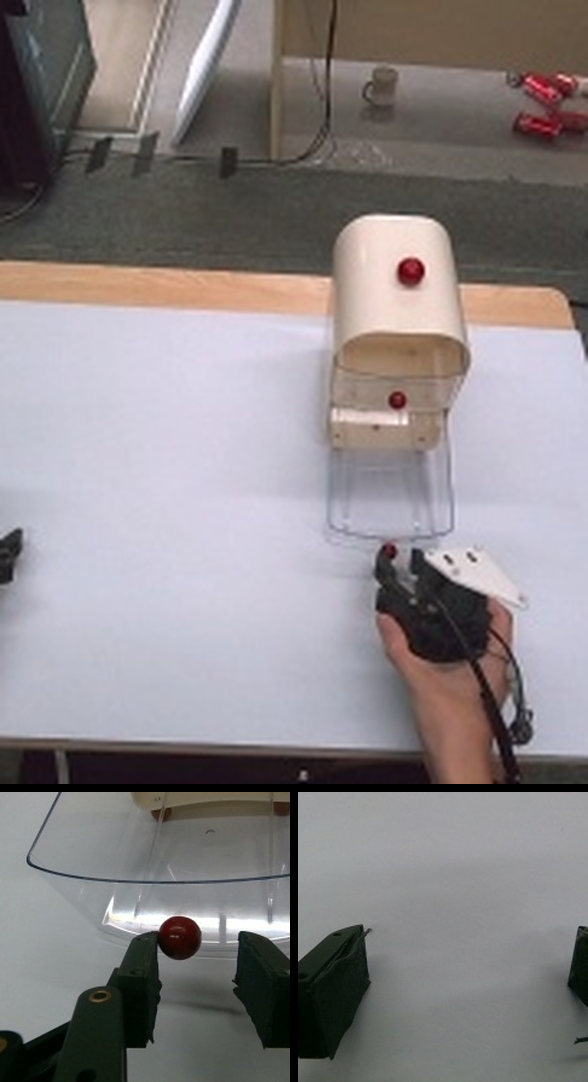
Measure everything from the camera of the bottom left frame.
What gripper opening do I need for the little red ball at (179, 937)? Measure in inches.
0.6 in
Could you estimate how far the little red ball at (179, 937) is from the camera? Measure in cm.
9.0 cm
